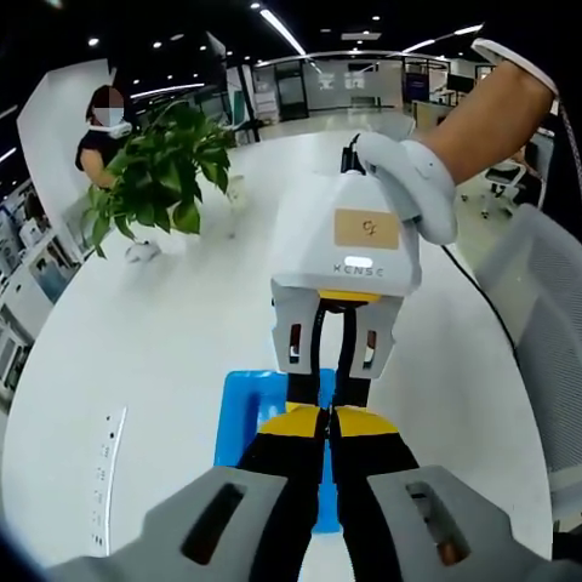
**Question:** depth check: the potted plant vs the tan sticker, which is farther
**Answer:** the potted plant

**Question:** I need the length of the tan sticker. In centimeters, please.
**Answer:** 2.6 cm

